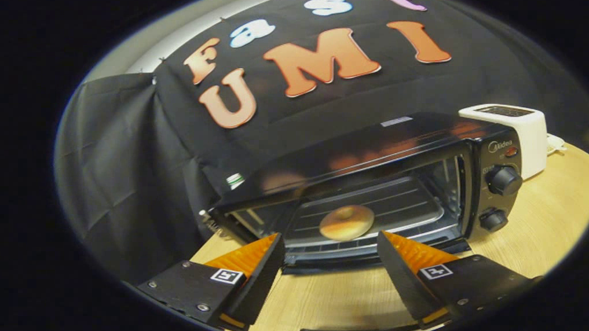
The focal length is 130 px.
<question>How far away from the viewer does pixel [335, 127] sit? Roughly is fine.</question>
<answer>About 20 inches</answer>
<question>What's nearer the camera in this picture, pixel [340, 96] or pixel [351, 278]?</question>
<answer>Pixel [351, 278]</answer>
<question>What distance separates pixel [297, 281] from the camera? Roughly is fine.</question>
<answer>About 8 inches</answer>
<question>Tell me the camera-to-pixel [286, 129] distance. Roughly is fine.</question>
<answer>About 23 inches</answer>
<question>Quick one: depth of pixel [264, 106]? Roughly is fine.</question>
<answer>About 22 inches</answer>
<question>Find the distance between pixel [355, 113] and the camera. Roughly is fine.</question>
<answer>About 19 inches</answer>
